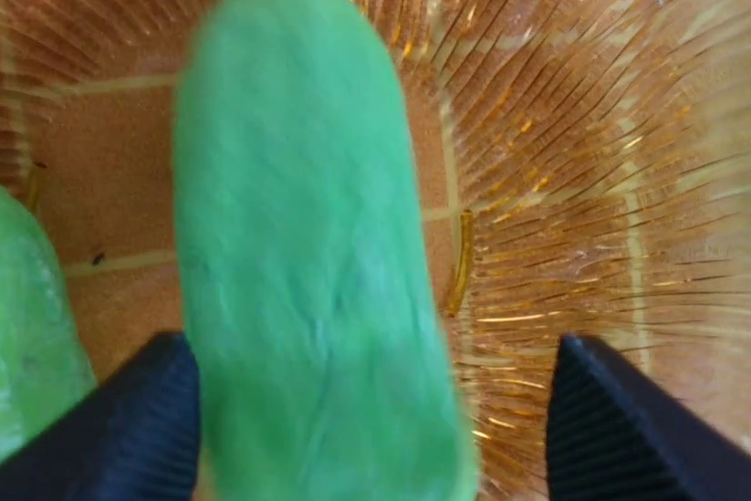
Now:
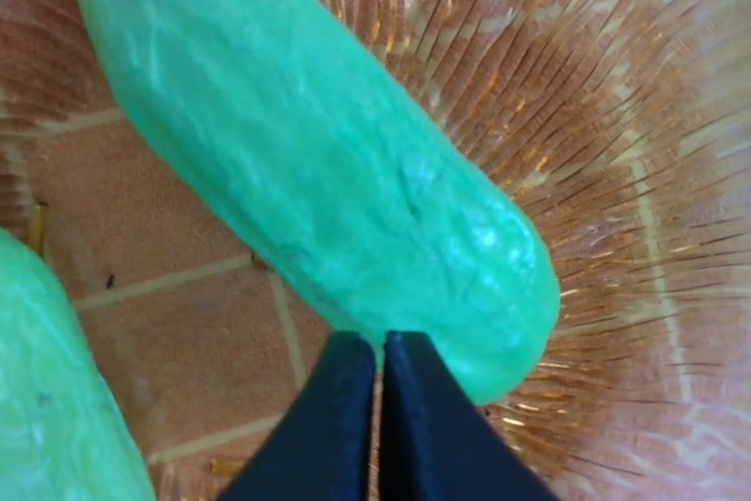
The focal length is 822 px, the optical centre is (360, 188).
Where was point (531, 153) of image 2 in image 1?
[531, 173]
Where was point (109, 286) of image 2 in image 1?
[98, 256]
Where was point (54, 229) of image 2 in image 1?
[49, 192]
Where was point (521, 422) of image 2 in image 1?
[489, 436]
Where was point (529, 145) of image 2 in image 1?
[531, 165]
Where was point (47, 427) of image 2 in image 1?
[30, 392]
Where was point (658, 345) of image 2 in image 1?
hidden
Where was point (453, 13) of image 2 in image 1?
[473, 26]
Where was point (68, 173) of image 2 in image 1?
[69, 138]
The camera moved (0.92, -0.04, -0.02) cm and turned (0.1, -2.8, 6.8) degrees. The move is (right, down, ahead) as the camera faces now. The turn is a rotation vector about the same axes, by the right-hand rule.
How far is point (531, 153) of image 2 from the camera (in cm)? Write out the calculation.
Match in image 1: (531, 173)
Lens distortion: small
With the camera's turn undone = (531, 173) rotated by (-0.1, 2.8, -6.8) degrees = (570, 151)
Shift in x = 570 - 531 = 39 px
Pixels from centre = 570 - 360 = 210 px
Depth = (focal length × move right - pixels from centre × move ahead) / shift = (822 × 0.92 - 210 × (-0.02)) / 39 = (756.24 - (-4.2)) / 39 = 760.44 / 39 = 19.5 cm
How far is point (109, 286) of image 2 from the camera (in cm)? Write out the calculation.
Match in image 1: (98, 256)
Lens distortion: small
With the camera's turn undone = (98, 256) rotated by (-0.1, 2.8, -6.8) degrees = (151, 284)
Shift in x = 151 - 109 = 42 px
Pixels from centre = 151 - 360 = -209 px
Depth = (focal length × move right - pixels from centre × move ahead) / shift = (822 × 0.92 - (-209) × (-0.02)) / 42 = (756.24 - 4.18) / 42 = 752.06 / 42 = 17.9 cm
